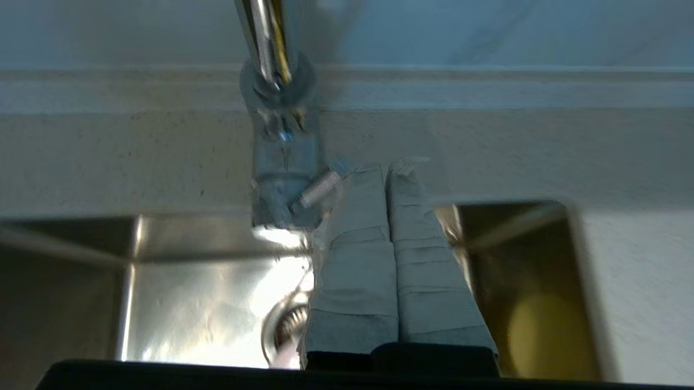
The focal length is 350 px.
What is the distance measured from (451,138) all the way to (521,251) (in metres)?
0.176

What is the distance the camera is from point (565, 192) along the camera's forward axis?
0.329m

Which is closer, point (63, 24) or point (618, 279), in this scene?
point (63, 24)

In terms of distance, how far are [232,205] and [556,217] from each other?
0.309 metres

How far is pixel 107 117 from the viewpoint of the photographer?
30.2 centimetres

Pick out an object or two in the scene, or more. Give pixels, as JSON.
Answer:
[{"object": "lever", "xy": [319, 186]}]

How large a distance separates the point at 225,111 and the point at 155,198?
0.317 feet

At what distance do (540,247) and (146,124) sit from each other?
410 millimetres

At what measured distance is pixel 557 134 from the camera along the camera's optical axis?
342 mm

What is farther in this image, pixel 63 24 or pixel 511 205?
pixel 511 205

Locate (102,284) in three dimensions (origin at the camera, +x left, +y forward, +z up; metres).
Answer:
(0.288, 0.404, -0.103)

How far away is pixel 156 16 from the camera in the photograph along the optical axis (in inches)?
9.84

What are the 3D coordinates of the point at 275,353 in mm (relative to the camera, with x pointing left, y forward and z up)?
(93, 446, -202)

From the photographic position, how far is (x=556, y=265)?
35.8 centimetres

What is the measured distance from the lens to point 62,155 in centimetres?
29.2

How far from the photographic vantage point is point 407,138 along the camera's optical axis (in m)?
0.324

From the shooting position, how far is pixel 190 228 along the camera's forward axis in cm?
33.5
